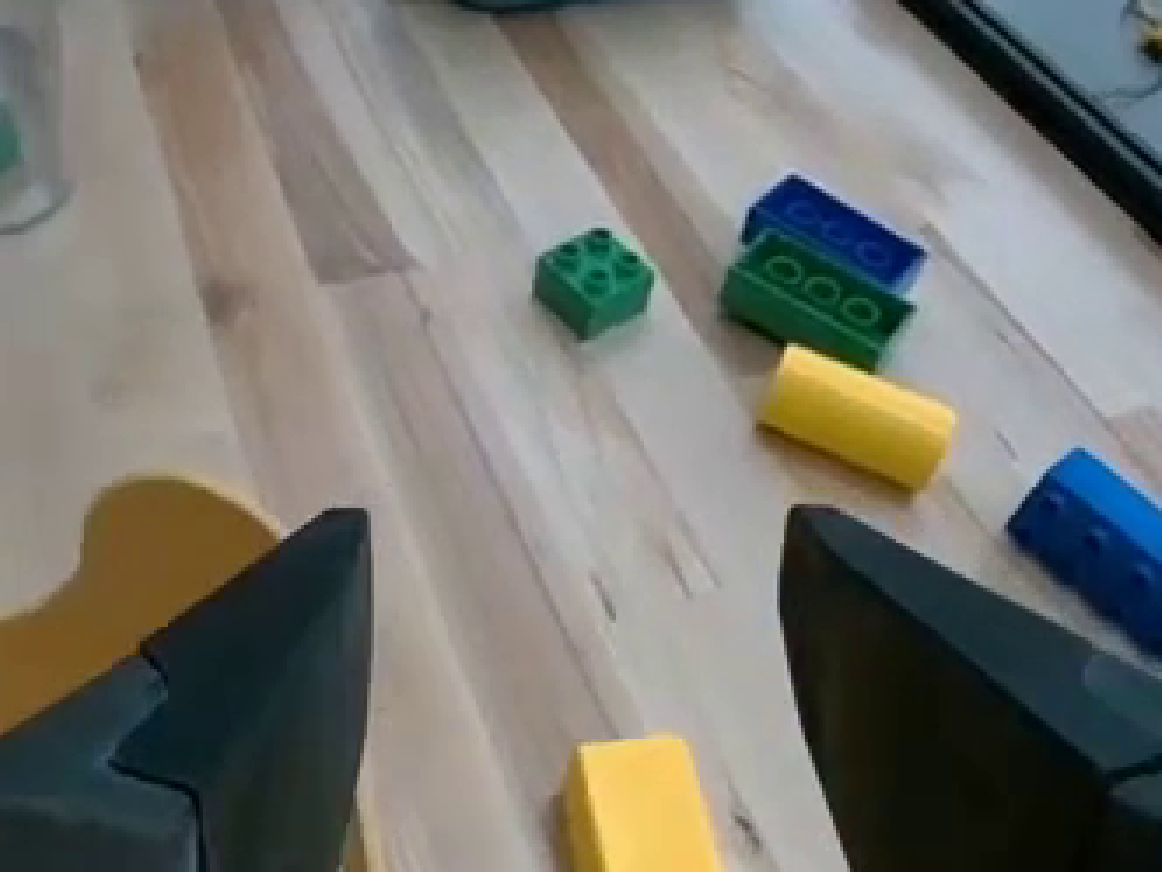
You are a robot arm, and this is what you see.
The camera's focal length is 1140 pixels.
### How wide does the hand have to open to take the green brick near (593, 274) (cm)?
About 3.7 cm, judging by the image.

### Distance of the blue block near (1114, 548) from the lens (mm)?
Depth: 349 mm.

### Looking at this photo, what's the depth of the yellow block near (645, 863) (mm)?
Depth: 268 mm.

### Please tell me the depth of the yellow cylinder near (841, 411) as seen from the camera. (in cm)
The depth is 38.1 cm.

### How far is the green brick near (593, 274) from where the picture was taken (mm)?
The green brick near (593, 274) sits about 418 mm away.

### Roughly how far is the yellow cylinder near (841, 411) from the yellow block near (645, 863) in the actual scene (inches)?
Around 6.9 in, point to point.

